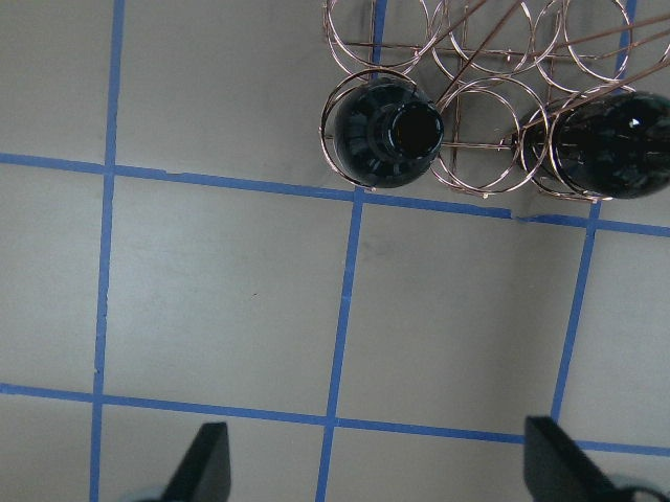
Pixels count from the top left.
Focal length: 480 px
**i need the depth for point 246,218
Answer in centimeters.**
47.8 centimeters

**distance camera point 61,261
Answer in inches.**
19.0 inches

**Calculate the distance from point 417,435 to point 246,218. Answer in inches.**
11.5 inches

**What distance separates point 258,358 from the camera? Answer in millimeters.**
500 millimeters

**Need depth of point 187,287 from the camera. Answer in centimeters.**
48.8 centimeters

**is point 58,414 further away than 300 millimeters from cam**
yes

